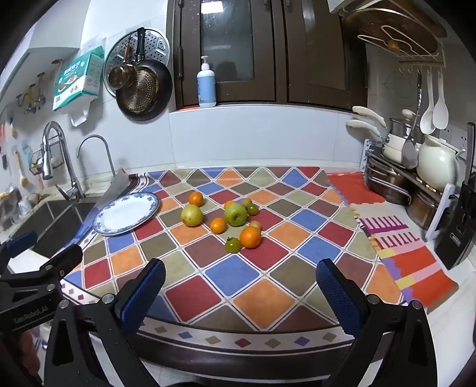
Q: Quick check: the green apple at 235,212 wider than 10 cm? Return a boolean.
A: false
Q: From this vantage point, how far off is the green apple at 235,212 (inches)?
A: 15.0 in
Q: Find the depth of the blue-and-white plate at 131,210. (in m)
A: 0.468 m
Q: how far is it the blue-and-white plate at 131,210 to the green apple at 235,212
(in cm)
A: 32.1 cm
